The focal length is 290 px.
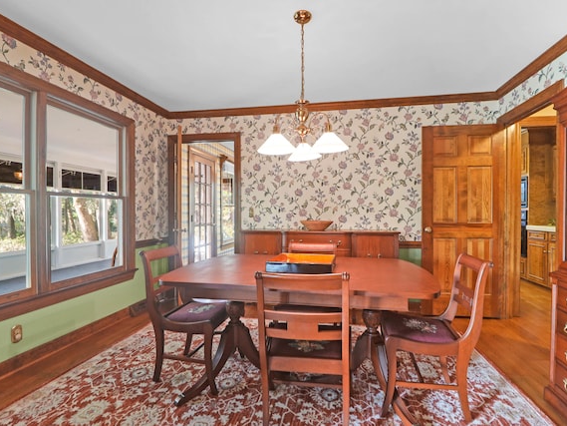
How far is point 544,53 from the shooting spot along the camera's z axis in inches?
92.3

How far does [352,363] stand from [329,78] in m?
2.50

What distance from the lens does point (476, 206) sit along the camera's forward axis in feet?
10.2

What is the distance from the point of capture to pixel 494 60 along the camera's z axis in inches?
97.6

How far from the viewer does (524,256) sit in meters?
4.69

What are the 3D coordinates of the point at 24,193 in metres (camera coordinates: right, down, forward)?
(-1.98, -0.15, 2.25)

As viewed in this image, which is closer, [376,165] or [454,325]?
[454,325]

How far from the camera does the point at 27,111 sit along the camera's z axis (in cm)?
231

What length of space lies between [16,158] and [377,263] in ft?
12.9

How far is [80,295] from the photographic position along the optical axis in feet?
8.79

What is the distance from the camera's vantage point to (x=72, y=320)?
103 inches

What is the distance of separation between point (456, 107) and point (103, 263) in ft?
22.6

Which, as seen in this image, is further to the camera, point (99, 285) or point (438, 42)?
point (99, 285)

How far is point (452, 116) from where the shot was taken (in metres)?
3.30

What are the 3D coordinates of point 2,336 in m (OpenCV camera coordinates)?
(-1.99, 0.87, 2.09)

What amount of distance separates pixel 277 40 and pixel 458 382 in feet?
8.34

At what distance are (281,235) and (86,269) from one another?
4486 millimetres

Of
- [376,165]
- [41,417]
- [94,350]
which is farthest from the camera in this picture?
[376,165]

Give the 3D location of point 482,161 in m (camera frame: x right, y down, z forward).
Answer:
(2.17, -0.56, 3.09)

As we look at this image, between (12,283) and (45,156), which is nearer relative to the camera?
(45,156)

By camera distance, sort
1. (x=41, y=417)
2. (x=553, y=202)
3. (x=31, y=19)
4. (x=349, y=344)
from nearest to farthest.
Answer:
(x=349, y=344)
(x=41, y=417)
(x=31, y=19)
(x=553, y=202)

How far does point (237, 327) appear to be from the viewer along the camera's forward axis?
6.33 feet

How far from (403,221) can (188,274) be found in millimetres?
2587
